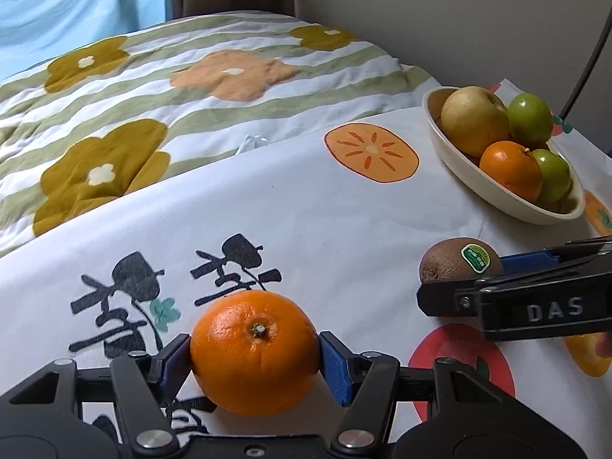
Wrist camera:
Question: Picture this frame reflected across its vertical center line. On which side of the yellow apple, right or left, does the large orange @ 255,351 land?
Options: right | left
Answer: right

Question: Viewing this photo on a small screen that starts at the top and scrolls down, which of the large orange @ 255,351 or the yellow apple comes into view last?
Options: the yellow apple | the large orange
Answer: the large orange

Question: If the arm reached for the image centre instead of the bowl @ 458,163, which way would it be off from the bowl @ 458,163, left or right?
Options: left | right
Answer: left

Question: If I tell you to grab whichever is farther right in the image, which do you take, the large orange @ 255,351 or the yellow apple?
Options: the large orange | the yellow apple
Answer: the yellow apple

Question: In pixel coordinates with the origin at the top-left and y increasing downward, which has the smaller y value: the large orange @ 255,351 or the yellow apple?
Options: the large orange | the yellow apple
Answer: the yellow apple

Question: If a curtain were drawn across the photo starting from the right edge, would the bowl @ 458,163 be hidden before the centre is?
Options: no | yes
Answer: yes

